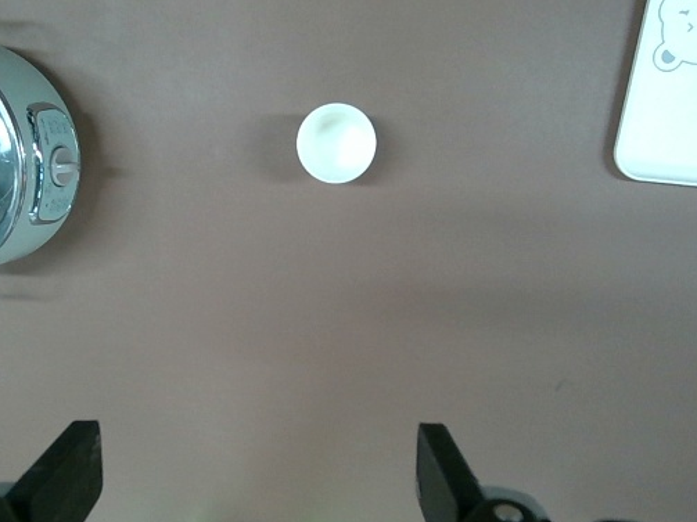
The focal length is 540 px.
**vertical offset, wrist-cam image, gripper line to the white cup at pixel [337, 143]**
139 mm up

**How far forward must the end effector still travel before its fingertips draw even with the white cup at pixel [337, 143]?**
423 mm

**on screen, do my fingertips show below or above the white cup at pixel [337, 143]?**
below

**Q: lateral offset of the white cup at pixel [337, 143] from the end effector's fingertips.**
57 mm to the right

